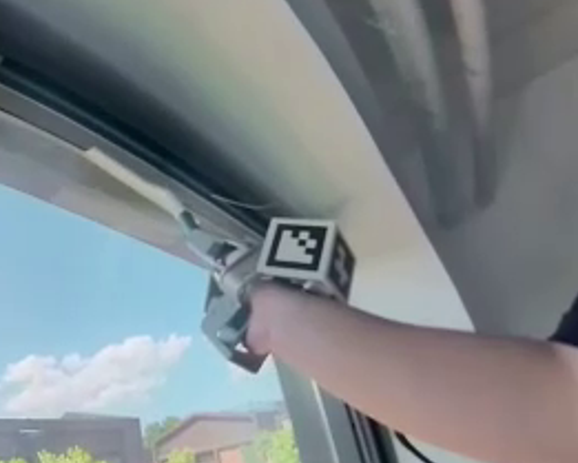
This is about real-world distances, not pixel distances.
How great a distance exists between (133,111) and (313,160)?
434mm

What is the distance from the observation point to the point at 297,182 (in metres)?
0.83

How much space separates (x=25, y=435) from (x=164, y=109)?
0.54 meters

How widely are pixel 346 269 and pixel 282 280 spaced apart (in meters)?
0.07

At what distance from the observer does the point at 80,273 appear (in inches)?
15.83

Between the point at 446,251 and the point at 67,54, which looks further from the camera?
the point at 446,251

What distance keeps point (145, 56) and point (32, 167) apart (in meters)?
0.24

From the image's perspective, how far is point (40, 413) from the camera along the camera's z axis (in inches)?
10.23

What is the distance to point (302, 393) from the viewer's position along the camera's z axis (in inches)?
28.19

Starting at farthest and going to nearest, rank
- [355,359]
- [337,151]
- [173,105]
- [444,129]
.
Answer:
[444,129]
[337,151]
[173,105]
[355,359]

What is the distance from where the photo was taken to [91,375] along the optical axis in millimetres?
343

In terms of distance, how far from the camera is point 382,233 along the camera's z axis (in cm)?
84.1

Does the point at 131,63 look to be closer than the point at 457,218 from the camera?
Yes

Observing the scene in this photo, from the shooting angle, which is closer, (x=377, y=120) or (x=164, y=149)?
(x=164, y=149)

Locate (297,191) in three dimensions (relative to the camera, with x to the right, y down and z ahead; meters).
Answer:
(0.022, -0.097, 0.861)

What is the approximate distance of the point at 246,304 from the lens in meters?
0.33

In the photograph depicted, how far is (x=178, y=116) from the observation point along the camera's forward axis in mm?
578

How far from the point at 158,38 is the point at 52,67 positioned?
0.17 metres

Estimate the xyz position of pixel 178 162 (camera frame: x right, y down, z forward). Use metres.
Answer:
(-0.164, -0.111, 0.511)

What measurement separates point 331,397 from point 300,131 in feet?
1.83

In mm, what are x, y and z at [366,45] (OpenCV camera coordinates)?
(201, -448, 836)

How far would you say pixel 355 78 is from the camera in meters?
0.90

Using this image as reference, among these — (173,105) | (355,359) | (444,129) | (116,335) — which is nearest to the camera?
(355,359)
